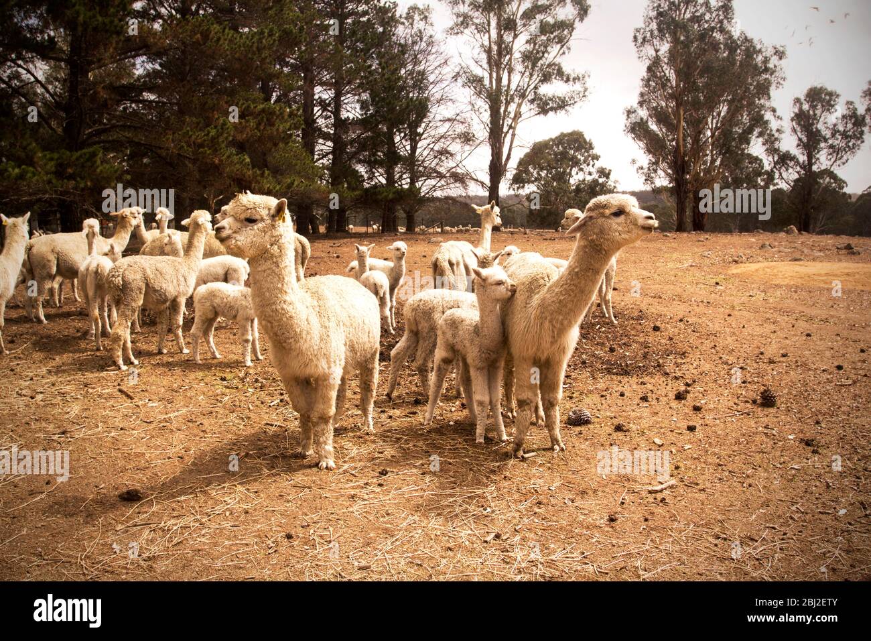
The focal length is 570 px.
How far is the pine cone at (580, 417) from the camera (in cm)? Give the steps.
Endpoints: (566, 419), (592, 419)
True span ≈ 31.2 cm
Span in the image = 592 - 566 = 26 px
Depth = focal length × true span / span in the image = 570 × 31.2 / 26 = 684.0 cm
